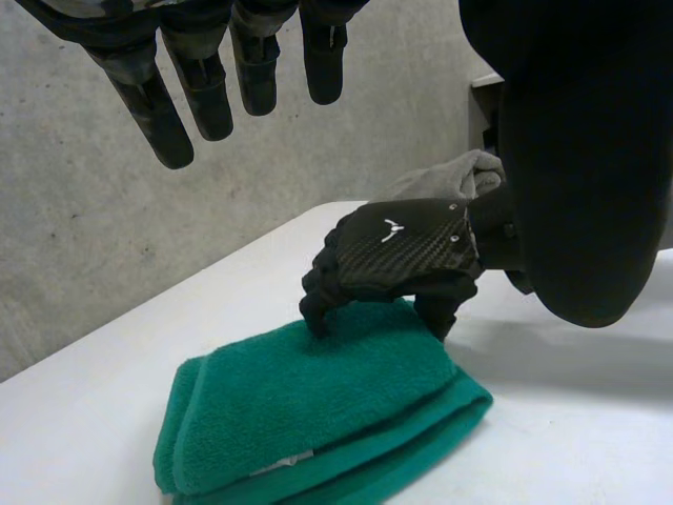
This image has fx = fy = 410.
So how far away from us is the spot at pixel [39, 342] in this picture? around 22.6in
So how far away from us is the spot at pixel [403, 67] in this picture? around 49.2in
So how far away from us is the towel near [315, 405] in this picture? around 10.6in
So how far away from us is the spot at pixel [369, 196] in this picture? around 45.3in
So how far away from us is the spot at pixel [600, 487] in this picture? around 8.9in
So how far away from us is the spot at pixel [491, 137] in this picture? around 71.7in
